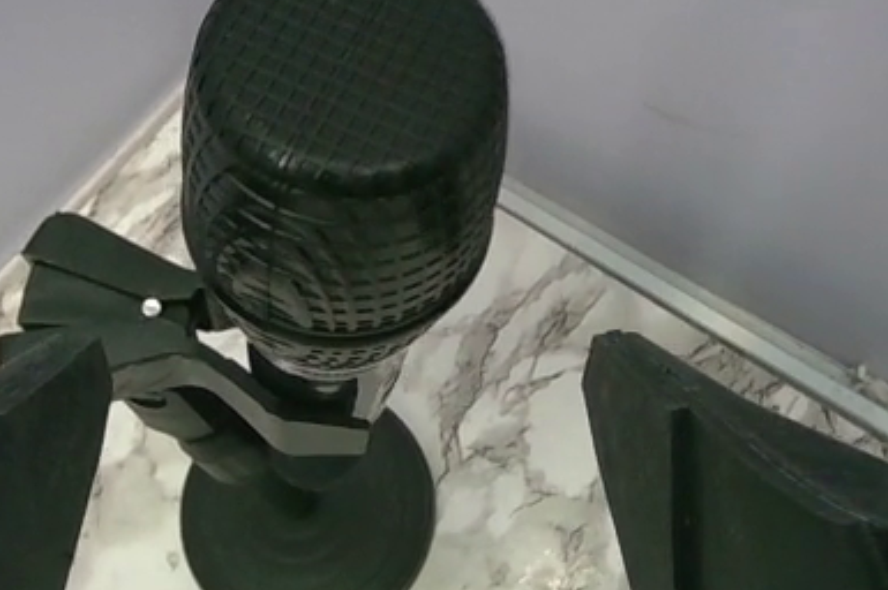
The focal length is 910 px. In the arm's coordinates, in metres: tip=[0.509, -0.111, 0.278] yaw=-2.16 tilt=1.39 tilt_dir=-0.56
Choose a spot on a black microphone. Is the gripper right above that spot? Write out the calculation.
Black microphone: pixel (342, 144)
Going straight down, the gripper lands at: (345, 359)
Gap right in the image: about 0.012 m
Gap up in the image: about 0.000 m
Image right, in the arm's axes = (cos(yaw), sin(yaw)) = (cos(-2.16), sin(-2.16)) = (-0.556, -0.831)
Image up, in the arm's axes = (-sin(yaw), cos(yaw)) = (0.831, -0.556)
Move = gap right * image right + gap up * image up = 0.012 * (-0.556, -0.831) + 0.000 * (0.831, -0.556) = (-0.007, -0.010) m
Goal = tip + move = (0.509, -0.111) + (-0.007, -0.010) = (0.502, -0.121) m
Length of the move = sqrt((-0.007)^2 + (-0.010)^2) = 0.012 m
Lined up (within 0.02 m)? 0.012 < 0.02, so yes
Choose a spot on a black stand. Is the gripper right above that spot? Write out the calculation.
Black stand: pixel (307, 547)
Going straight down, the gripper lands at: (345, 359)
Gap right in the image: about -0.067 m
Gap up in the image: about 0.018 m (measured parallel to the ground, though from here the point appears below the landing spot)
Image right, in the arm's axes = (cos(yaw), sin(yaw)) = (cos(-2.16), sin(-2.16)) = (-0.556, -0.831)
Image up, in the arm's axes = (-sin(yaw), cos(yaw)) = (0.831, -0.556)
Move = gap right * image right + gap up * image up = -0.067 * (-0.556, -0.831) + 0.018 * (0.831, -0.556) = (0.052, 0.046) m
Goal = tip + move = (0.509, -0.111) + (0.052, 0.046) = (0.561, -0.065) m
Length of the move = sqrt(0.052^2 + 0.046^2) = 0.069 m
Lined up (within 0.02 m)? 0.069 >= 0.02, so no
